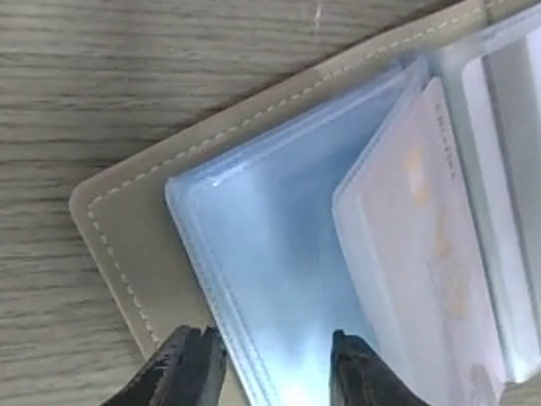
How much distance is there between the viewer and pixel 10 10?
0.140 meters

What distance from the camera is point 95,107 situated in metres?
0.150

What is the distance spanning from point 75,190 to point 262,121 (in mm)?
41

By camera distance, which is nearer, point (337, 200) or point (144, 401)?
point (144, 401)

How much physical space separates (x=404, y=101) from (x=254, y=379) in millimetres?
68

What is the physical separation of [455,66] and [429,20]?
1.2cm

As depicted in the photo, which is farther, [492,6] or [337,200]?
[492,6]

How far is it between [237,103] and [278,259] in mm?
33

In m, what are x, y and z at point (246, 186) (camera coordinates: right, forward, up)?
(-0.005, 0.154, 0.003)

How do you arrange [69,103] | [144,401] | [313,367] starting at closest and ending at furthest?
[144,401], [69,103], [313,367]

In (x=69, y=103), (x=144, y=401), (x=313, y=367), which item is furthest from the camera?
(x=313, y=367)

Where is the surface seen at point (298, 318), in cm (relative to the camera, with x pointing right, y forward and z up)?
(0.6, 16.4, -2.5)

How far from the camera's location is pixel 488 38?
174 mm

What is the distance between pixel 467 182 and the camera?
0.577ft

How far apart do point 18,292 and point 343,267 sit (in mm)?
66

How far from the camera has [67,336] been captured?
15.9cm

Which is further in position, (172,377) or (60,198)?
(60,198)

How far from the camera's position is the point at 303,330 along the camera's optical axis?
16.5 cm

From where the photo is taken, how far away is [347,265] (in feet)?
0.508

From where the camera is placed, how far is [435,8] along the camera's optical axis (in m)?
0.176

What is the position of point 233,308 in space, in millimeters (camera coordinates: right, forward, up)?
(-8, 161, -22)

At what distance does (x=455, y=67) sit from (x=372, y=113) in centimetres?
2.5

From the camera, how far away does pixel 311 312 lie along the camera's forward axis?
164 mm
